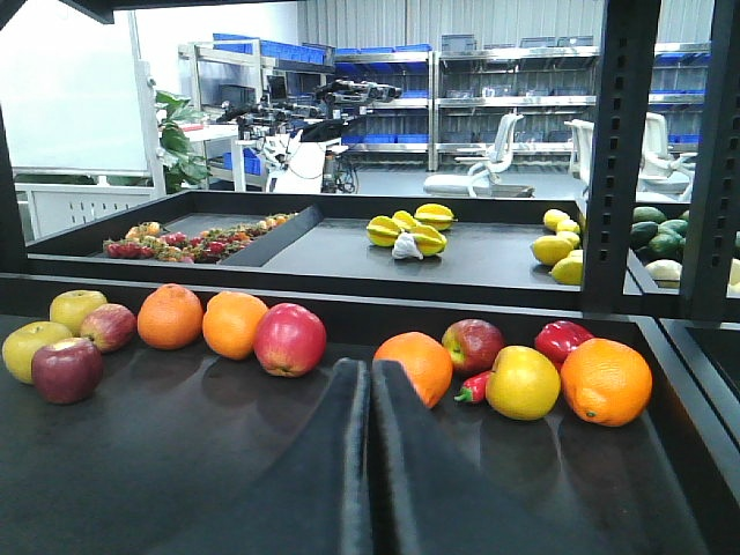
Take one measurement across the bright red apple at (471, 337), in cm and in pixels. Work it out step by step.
Real size: about 6.9 cm
Edges: (465, 319), (483, 371)
Apparent size = sqrt((483 - 465)^2 + (371 - 319)^2) = 55 px
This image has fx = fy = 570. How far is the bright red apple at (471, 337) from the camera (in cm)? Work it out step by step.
Depth = focal length * real size / apparent size = 570 * 6.9 / 55 = 71.5 cm
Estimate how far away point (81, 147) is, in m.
1.676
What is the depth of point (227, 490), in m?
0.553
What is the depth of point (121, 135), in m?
1.635
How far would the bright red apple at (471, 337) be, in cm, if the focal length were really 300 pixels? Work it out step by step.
Depth = focal length * real size / apparent size = 300 * 6.9 / 55 = 37.6 cm
